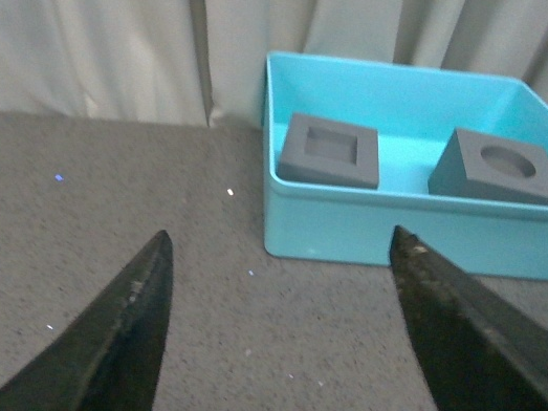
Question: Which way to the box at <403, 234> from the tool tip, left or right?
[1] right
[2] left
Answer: 1

